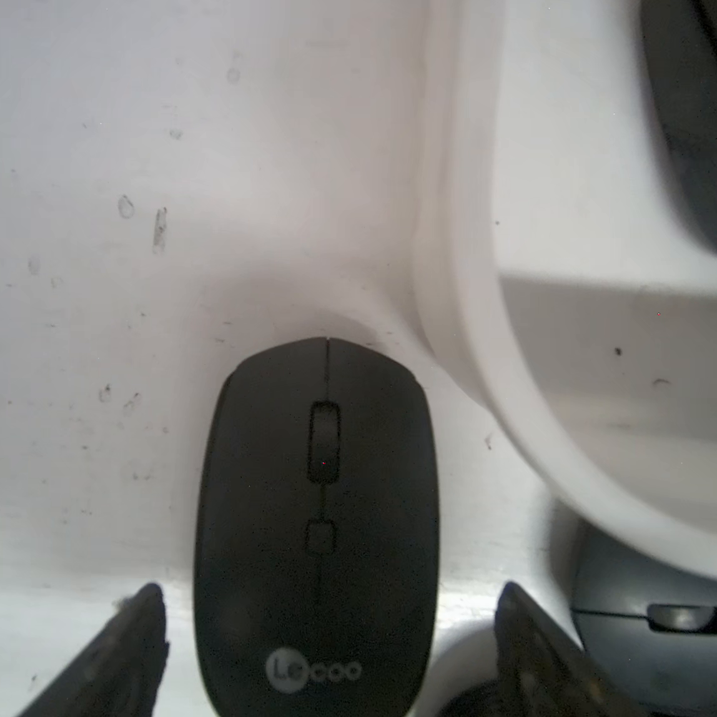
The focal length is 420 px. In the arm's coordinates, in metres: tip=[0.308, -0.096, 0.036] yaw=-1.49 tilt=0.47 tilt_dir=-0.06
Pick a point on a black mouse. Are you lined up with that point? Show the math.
Black mouse: pixel (315, 564)
Going straight down, the gripper lands at: (327, 602)
Error right in the image: about -0.002 m
Error up in the image: about 0.010 m
Image right, in the arm's axes = (cos(yaw), sin(yaw)) = (cos(-1.49), sin(-1.49)) = (0.081, -0.997)
Image up, in the arm's axes = (-sin(yaw), cos(yaw)) = (0.997, 0.081)
Move = error right * image right + error up * image up = -0.002 * (0.081, -0.997) + 0.010 * (0.997, 0.081) = (0.010, 0.003) m
Goal = tip + move = (0.308, -0.096) + (0.010, 0.003) = (0.318, -0.093) m
Distance to move = sqrt(0.010^2 + 0.003^2) = 0.010 m
Lined up (within 0.02 m)? 0.010 < 0.02, so yes
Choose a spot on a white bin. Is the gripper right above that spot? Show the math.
White bin: pixel (715, 405)
Going straight down, the gripper lands at: (327, 602)
Error right in the image: about 0.113 m
Error up in the image: about 0.040 m
Image right, in the arm's axes = (cos(yaw), sin(yaw)) = (cos(-1.49), sin(-1.49)) = (0.081, -0.997)
Image up, in the arm's axes = (-sin(yaw), cos(yaw)) = (0.997, 0.081)
Move = error right * image right + error up * image up = 0.113 * (0.081, -0.997) + 0.040 * (0.997, 0.081) = (0.049, -0.109) m
Goal = tip + move = (0.308, -0.096) + (0.049, -0.109) = (0.357, -0.205) m
Distance to move = sqrt(0.049^2 + (-0.109)^2) = 0.120 m
Lined up (within 0.02 m)? 0.120 >= 0.02, so no
